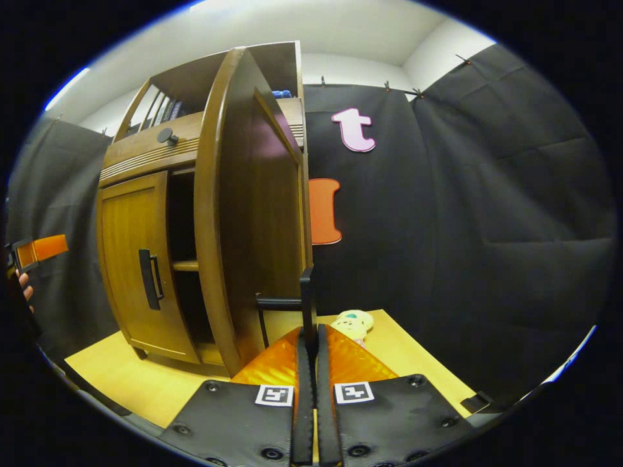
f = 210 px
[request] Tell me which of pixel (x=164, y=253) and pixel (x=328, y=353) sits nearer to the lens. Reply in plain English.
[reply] Between pixel (x=164, y=253) and pixel (x=328, y=353), the one that comes first in depth is pixel (x=328, y=353).
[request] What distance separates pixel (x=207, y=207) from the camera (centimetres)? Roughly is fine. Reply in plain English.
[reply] Pixel (x=207, y=207) is at a depth of 9cm.
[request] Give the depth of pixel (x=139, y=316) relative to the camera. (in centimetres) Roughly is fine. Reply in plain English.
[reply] The estimated depth of pixel (x=139, y=316) from the camera is 21cm.
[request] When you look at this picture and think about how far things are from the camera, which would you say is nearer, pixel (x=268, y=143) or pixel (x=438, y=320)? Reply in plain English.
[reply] Weighing pixel (x=268, y=143) against pixel (x=438, y=320) for camera distance, the nearer is pixel (x=268, y=143).
